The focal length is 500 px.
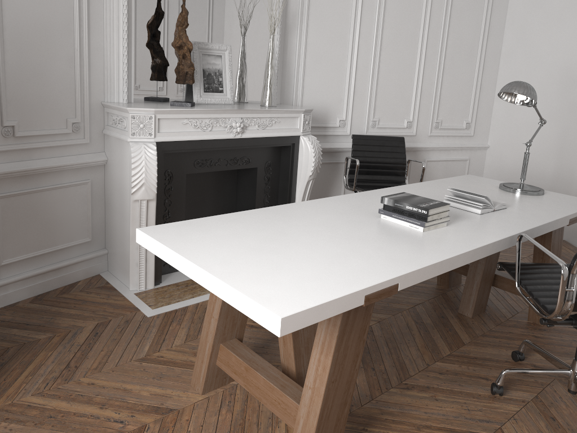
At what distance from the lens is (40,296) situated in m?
3.02

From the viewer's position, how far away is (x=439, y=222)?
230cm

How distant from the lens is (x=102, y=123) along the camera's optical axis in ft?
10.4

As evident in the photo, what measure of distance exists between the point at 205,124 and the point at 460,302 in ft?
6.49

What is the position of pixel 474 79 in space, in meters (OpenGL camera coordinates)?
(1.87, 1.38, -4.94)

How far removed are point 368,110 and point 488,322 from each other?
2.19 m

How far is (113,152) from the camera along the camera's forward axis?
3.13 meters

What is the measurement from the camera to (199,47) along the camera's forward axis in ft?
11.2

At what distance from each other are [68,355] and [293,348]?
116 centimetres

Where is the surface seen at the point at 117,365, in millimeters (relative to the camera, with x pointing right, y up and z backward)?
(-808, -700, -2415)

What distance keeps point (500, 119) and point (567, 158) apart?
75cm

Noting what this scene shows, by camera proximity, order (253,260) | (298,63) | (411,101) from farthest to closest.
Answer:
(411,101), (298,63), (253,260)

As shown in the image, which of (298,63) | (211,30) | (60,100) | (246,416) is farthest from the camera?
(298,63)

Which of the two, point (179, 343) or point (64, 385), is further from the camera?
point (179, 343)

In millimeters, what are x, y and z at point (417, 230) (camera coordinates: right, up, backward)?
(579, -61, -2246)

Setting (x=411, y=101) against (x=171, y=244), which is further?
(x=411, y=101)

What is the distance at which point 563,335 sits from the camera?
9.82 ft

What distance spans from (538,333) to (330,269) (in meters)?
1.90

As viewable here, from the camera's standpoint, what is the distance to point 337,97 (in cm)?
432

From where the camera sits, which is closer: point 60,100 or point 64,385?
point 64,385

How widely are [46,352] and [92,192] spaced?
1109mm

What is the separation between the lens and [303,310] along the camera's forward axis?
4.72 ft

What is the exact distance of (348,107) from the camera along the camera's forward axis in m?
4.40
